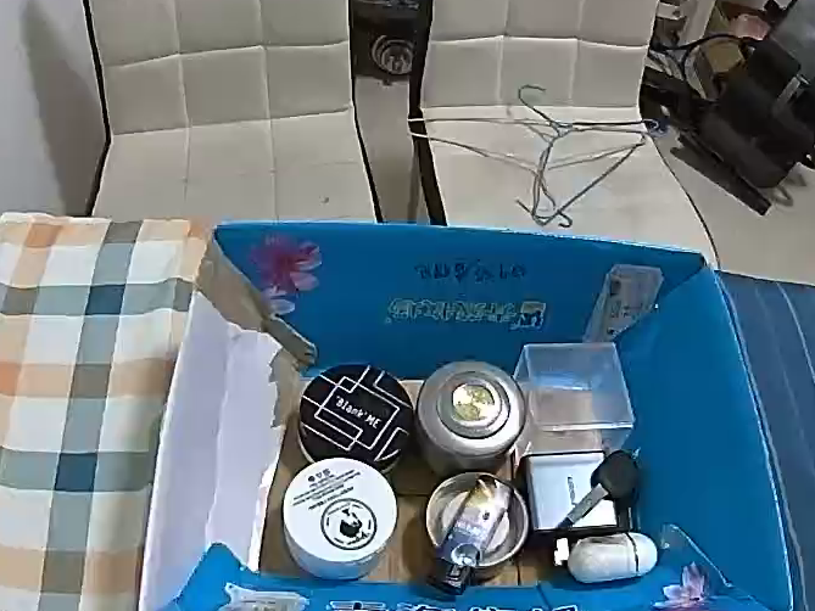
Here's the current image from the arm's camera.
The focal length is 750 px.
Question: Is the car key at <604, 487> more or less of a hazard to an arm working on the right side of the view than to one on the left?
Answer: more

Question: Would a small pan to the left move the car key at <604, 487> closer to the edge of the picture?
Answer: yes

